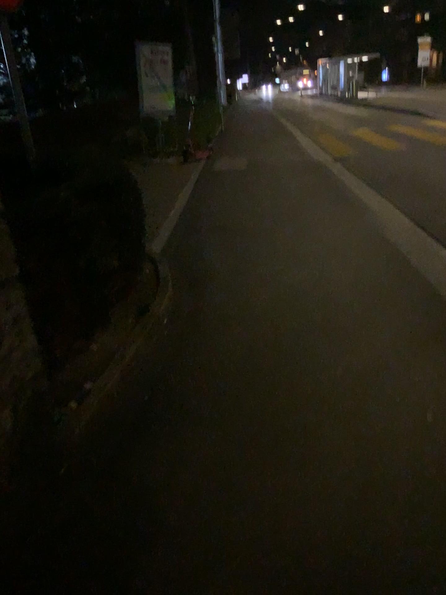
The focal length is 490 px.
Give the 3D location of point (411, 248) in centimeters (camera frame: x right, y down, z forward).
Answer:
(172, -39, 449)

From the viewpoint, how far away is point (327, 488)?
1871mm

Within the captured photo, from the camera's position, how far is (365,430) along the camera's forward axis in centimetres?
217

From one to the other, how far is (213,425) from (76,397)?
0.67 m

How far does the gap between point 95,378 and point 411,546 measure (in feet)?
5.23

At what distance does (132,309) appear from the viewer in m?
3.22

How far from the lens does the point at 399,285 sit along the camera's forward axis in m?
3.69

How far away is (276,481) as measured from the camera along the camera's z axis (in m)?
1.91

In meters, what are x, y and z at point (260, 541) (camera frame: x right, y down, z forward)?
(0.13, 0.84, 1.66)

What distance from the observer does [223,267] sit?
416 cm

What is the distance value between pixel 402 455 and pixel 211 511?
0.82 m

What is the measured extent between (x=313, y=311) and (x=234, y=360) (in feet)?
2.68

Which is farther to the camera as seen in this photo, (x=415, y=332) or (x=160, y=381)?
(x=415, y=332)

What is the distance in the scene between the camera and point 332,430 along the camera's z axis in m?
2.18

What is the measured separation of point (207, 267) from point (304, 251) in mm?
945

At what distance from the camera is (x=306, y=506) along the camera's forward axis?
1793mm

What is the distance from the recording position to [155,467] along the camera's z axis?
2.01 m

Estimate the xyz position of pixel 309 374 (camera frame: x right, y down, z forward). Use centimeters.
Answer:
(46, 44, 262)

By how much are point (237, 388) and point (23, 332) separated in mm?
1162
